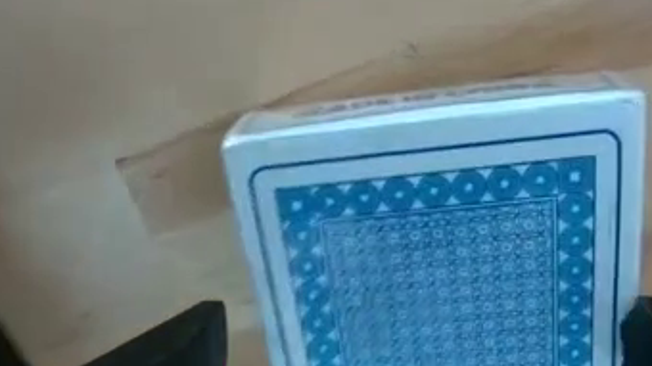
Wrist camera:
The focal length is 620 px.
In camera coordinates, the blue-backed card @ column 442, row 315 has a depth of 10.5 centimeters.
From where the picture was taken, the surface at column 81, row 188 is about 13.0 centimeters away.
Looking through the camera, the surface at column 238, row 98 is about 11.8 centimeters away.
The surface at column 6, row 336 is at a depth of 14.5 centimeters.
